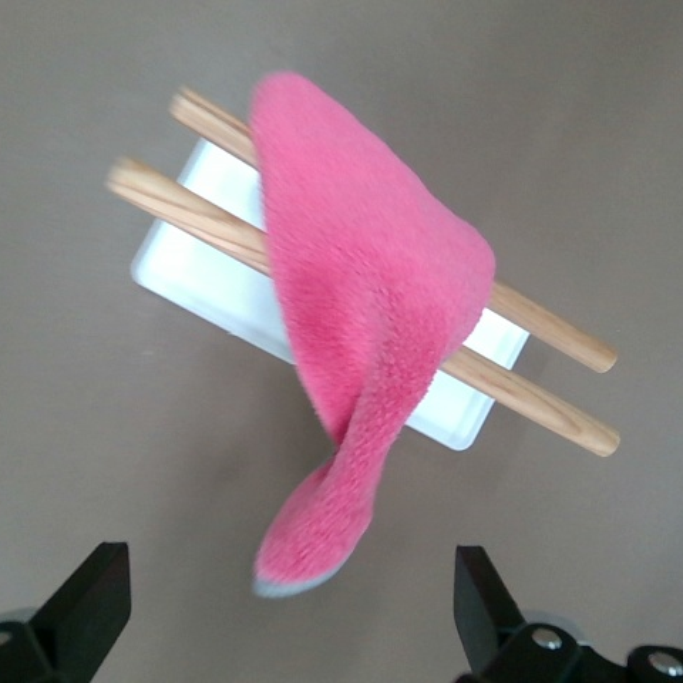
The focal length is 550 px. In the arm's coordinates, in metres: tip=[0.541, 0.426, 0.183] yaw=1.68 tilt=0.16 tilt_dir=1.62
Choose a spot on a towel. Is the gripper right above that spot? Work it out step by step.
Towel: pixel (369, 285)
Going straight down, the gripper lands at: (268, 423)
Offset right in the picture ≈ 0.033 m
Offset up in the picture ≈ 0.080 m
Picture right, in the arm's axes = (cos(yaw), sin(yaw)) = (cos(1.68), sin(1.68)) = (-0.109, 0.994)
Picture up, in the arm's axes = (-sin(yaw), cos(yaw)) = (-0.994, -0.109)
Move = offset right × picture right + offset up × picture up = 0.033 × (-0.109, 0.994) + 0.080 × (-0.994, -0.109) = (-0.083, 0.024) m
Target = tip + move = (0.541, 0.426) + (-0.083, 0.024) = (0.458, 0.450) m
Distance to move = √((-0.083)² + 0.024²) = 0.086 m
Lined up (within 0.02 m)? 0.086 ≥ 0.02, so no
